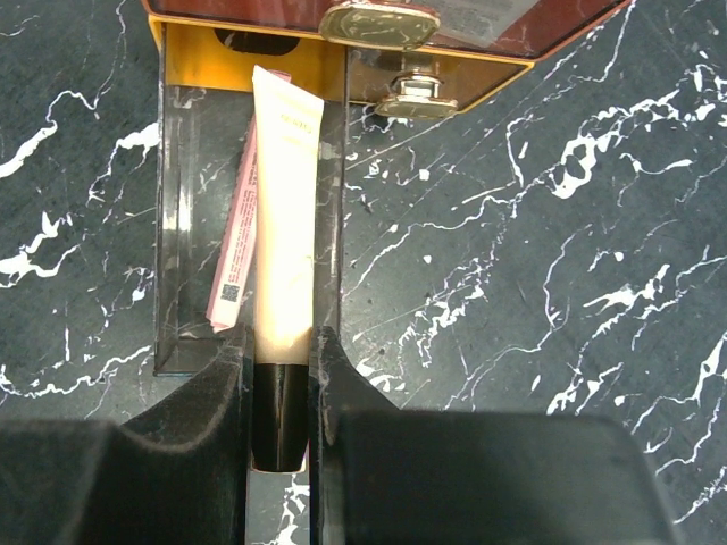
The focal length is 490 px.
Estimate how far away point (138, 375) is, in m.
0.263
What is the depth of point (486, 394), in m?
0.294
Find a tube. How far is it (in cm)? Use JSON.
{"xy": [289, 108], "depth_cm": 16.0}
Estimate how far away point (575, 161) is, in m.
0.299
